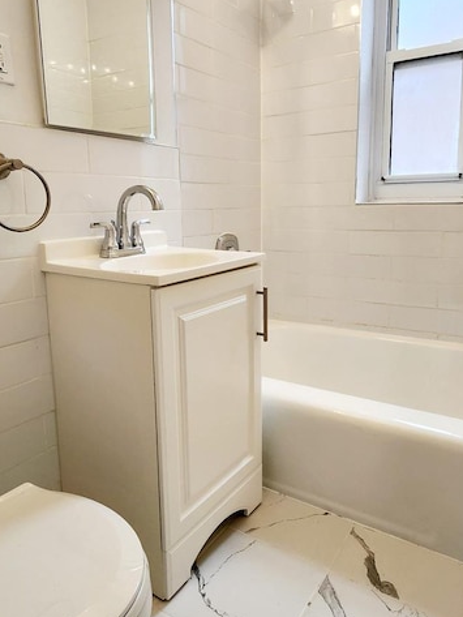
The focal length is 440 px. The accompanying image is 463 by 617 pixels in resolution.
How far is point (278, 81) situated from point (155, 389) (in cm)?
168

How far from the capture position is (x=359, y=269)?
201 centimetres

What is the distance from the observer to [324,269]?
2105 mm

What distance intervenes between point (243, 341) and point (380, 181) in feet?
4.01

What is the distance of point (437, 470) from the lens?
1248 millimetres

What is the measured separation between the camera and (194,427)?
1169 millimetres

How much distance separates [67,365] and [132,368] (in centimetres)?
28

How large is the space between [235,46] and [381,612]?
2103 millimetres

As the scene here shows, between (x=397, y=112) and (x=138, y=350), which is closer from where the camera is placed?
(x=138, y=350)

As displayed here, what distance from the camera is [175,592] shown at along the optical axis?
1.22 m

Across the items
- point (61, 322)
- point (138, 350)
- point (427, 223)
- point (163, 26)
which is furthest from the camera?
point (427, 223)

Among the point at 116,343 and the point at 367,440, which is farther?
the point at 367,440

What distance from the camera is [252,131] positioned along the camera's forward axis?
208 centimetres

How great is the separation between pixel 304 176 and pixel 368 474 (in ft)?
4.41

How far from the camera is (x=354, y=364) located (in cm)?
203

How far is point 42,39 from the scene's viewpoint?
1.14m

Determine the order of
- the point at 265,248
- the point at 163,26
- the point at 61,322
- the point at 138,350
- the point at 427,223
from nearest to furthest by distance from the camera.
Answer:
the point at 138,350 < the point at 61,322 < the point at 163,26 < the point at 427,223 < the point at 265,248

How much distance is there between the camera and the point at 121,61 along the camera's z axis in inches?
54.7

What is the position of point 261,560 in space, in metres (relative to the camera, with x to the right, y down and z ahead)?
(0.09, 0.71, 1.32)

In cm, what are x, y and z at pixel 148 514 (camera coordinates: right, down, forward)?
(-20, 50, 115)

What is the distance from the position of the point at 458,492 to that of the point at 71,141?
1473 mm

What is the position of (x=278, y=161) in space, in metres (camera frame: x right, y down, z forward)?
(0.24, -0.75, 2.13)
